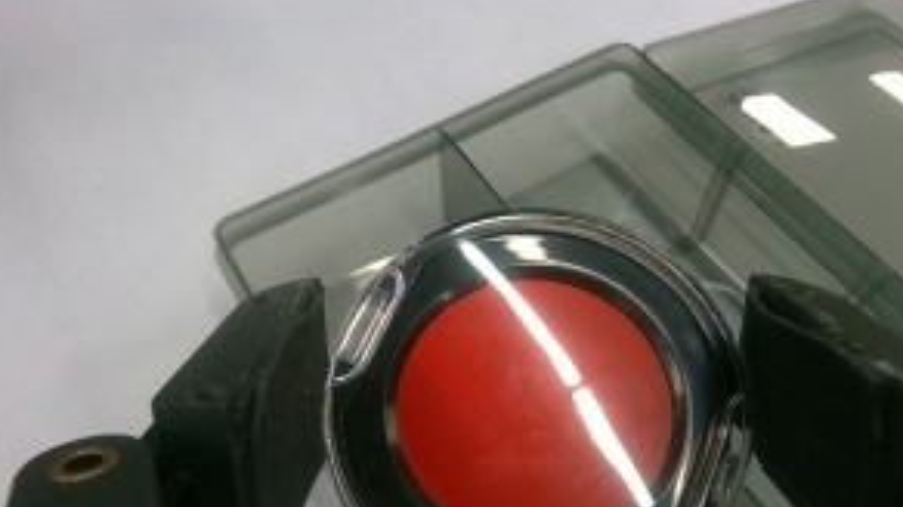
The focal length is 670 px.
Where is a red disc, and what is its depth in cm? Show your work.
Pixel: (533, 406)
Edges: (397, 412), (672, 412)
Apparent size = 672 - 397 = 275 px
Physical size ~ 3.5 cm
Distance = focal length * physical size / apparent size = 670 * 3.5 / 275 = 8.5 cm
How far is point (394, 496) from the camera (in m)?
0.086
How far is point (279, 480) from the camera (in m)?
0.079
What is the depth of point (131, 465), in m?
0.068
